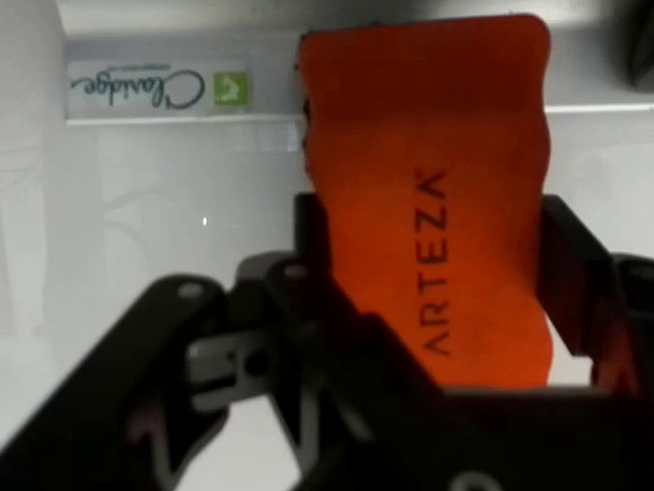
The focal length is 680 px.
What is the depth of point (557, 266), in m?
0.146
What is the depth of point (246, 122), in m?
0.202
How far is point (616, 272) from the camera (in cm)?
12.5
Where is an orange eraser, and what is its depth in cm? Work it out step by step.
Pixel: (429, 130)
Endpoints: (320, 203), (539, 201)
Size in the image = √((539 - 320)² + (203 - 201)²) = 219 px
Actual size ≈ 4.9 cm
Depth = focal length · actual size / size in the image = 680 · 4.9 / 219 = 15.2 cm
